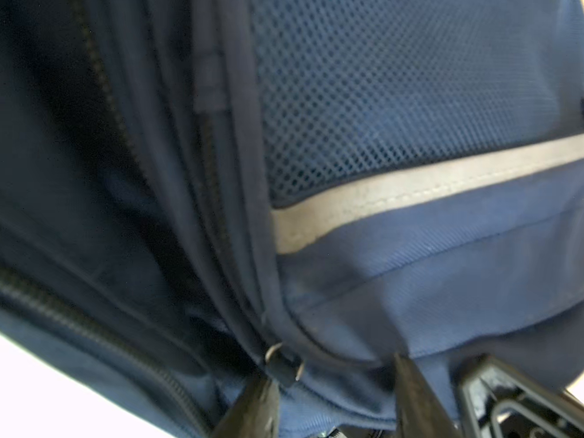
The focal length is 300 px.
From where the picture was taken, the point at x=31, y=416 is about 14.2 cm away.
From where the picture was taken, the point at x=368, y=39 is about 6.2 cm away.
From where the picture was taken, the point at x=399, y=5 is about 6.5 cm away.
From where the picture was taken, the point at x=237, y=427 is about 7.0 cm away.
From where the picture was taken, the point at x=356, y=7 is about 6.0 cm away.
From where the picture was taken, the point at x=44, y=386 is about 14.0 cm away.
